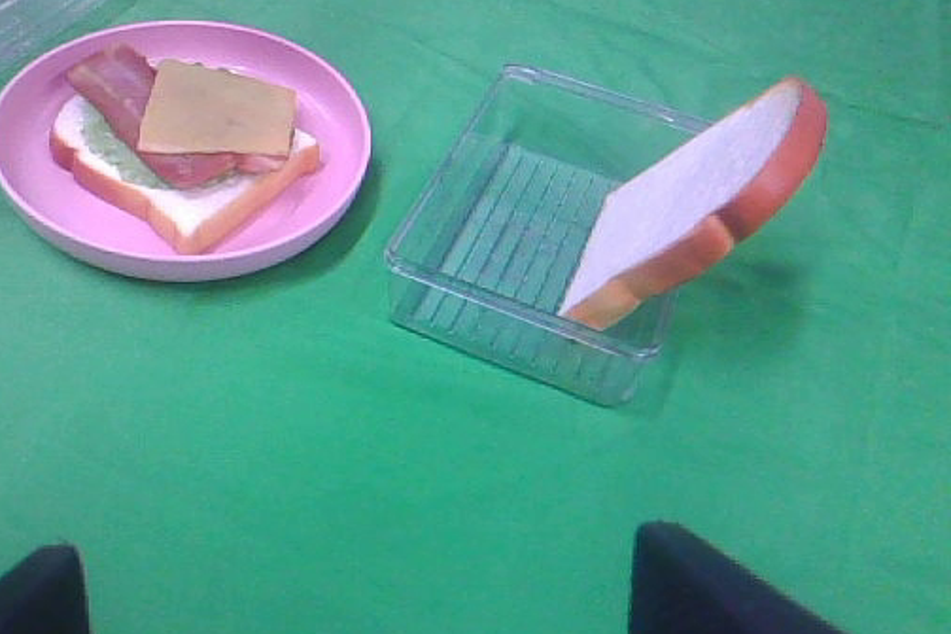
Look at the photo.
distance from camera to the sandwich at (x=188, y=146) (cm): 49.8
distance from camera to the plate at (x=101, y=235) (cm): 49.0
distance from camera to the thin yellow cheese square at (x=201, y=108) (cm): 52.3
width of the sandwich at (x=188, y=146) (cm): 13.2
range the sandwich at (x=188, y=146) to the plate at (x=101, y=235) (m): 0.065
